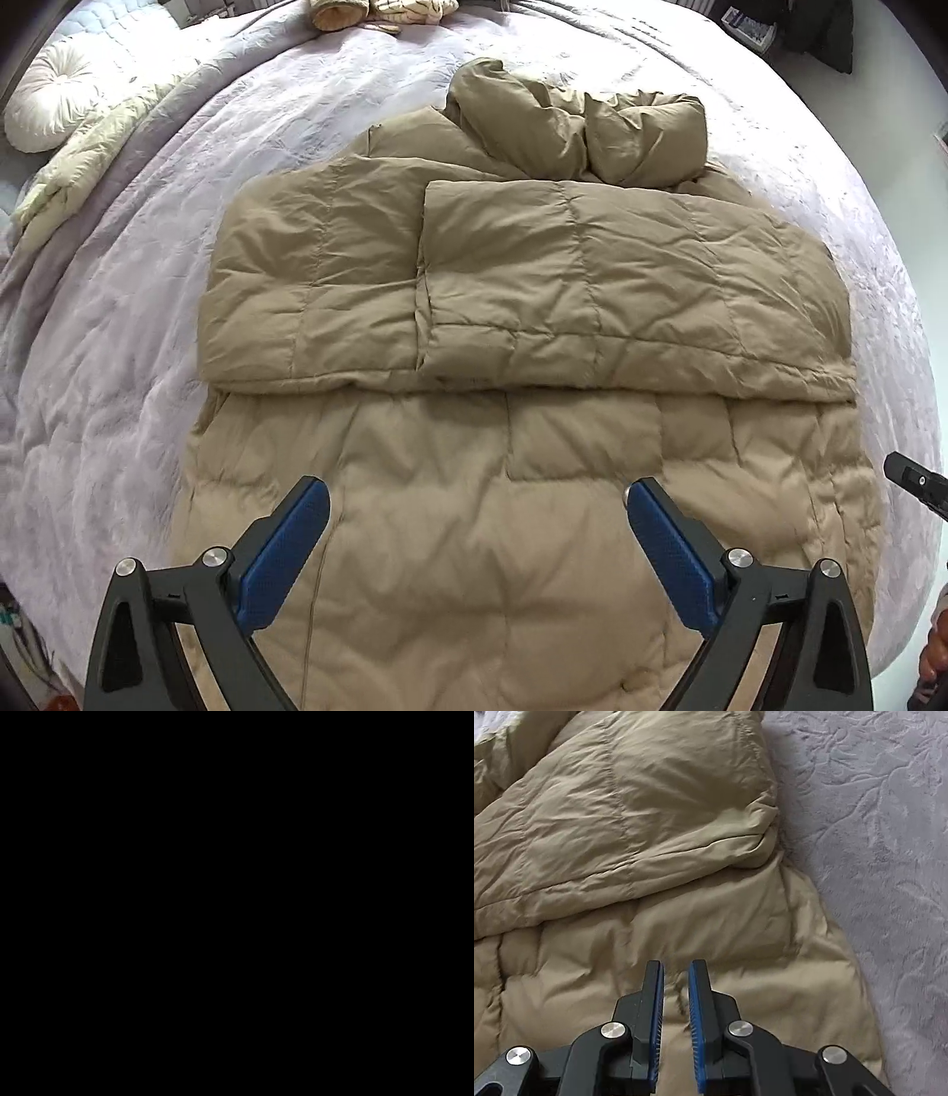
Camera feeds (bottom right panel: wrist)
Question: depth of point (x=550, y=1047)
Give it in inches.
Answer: 7.1

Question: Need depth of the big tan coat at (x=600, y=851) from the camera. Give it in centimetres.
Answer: 19.2

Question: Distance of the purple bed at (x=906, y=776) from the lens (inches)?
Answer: 7.6

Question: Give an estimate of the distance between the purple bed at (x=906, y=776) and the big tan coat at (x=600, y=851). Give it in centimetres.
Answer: 24.0

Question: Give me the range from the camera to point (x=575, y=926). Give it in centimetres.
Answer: 20.4

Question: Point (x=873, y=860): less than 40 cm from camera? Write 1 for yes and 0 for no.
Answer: 1

